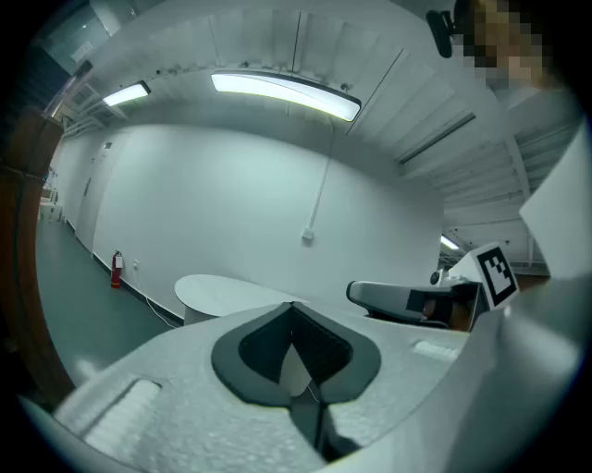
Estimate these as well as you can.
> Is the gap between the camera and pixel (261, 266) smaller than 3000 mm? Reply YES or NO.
YES
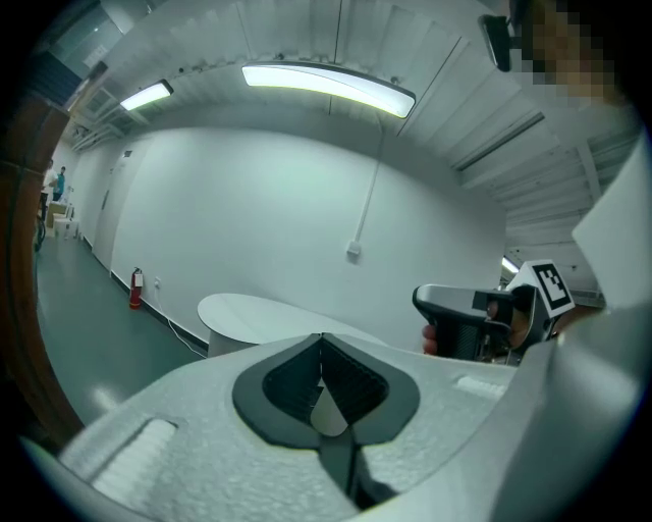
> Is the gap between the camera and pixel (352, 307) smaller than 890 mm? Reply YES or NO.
NO
